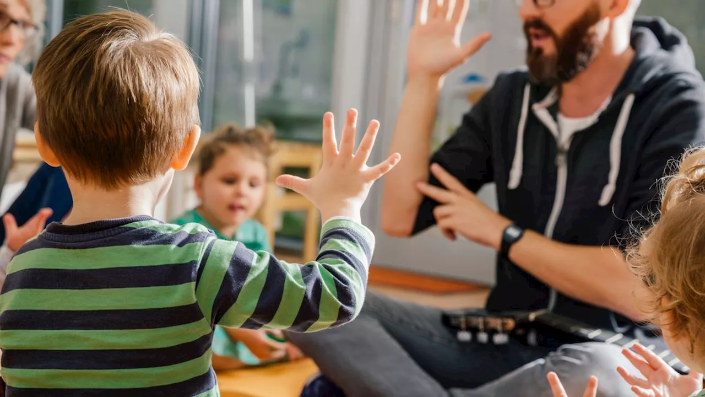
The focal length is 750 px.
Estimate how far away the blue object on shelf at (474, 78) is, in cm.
308.6
